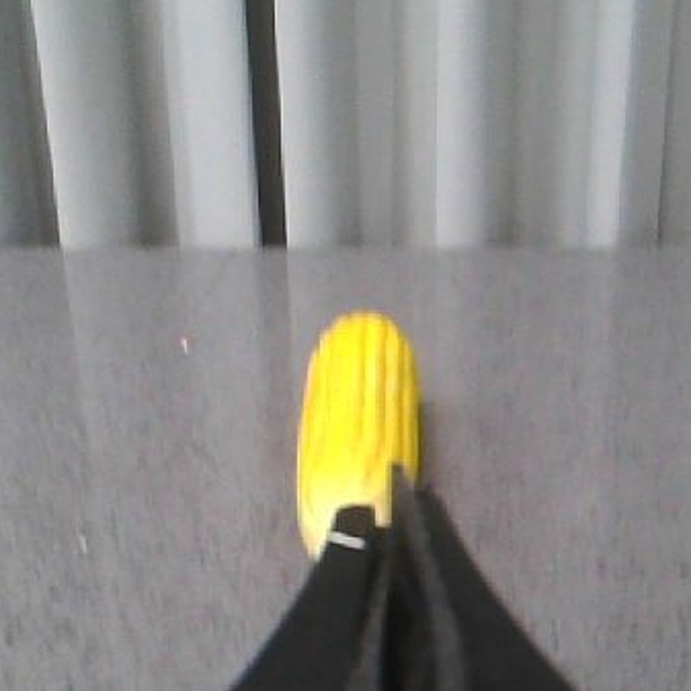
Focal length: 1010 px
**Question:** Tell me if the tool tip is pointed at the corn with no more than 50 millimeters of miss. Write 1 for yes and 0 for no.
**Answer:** 0

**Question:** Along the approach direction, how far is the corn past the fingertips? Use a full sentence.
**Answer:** In the gripper's forward direction, the gap from the tips to the corn measures 244 millimeters.

